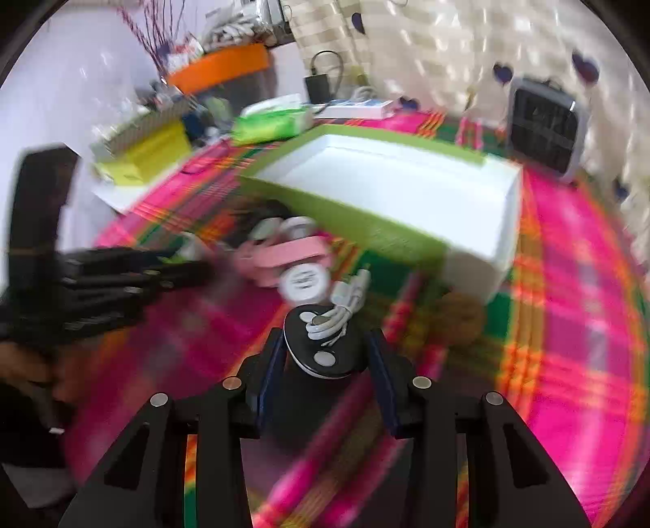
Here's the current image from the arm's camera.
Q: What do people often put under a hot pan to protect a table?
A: A trivet
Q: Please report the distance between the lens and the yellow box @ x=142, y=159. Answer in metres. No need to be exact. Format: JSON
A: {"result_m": 0.37}
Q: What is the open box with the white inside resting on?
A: A colourful cloth
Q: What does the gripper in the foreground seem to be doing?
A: It seems to be holding or picking up a round black object with a white cable bundled on it.
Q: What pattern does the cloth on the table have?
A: It has a bright plaid pattern of crossing stripes.
